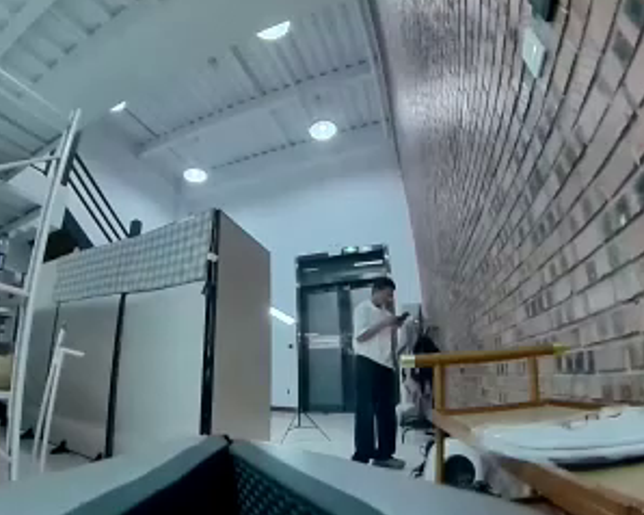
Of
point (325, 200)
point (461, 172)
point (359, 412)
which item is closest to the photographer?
point (461, 172)

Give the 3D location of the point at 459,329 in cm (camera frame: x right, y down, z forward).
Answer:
(104.2, 52.5, 244.9)

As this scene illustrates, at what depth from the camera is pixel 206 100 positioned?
18.692ft

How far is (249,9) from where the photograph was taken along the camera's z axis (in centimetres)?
148.3

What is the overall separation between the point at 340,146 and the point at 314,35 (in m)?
2.644

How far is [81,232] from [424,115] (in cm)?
425.5

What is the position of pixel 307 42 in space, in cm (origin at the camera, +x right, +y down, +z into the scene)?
(-7.4, -352.5, 493.2)

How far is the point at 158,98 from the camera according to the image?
17.407 ft

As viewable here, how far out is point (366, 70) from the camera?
5505mm

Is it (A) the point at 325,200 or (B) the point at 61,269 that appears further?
(A) the point at 325,200

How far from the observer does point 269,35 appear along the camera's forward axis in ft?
12.609

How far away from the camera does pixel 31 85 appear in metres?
1.744

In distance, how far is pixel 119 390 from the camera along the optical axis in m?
1.880

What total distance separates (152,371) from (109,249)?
3.829 feet

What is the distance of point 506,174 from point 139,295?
87.92 inches

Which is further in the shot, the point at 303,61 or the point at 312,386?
the point at 312,386

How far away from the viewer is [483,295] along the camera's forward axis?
166.8 cm

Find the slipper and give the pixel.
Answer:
[608,423]
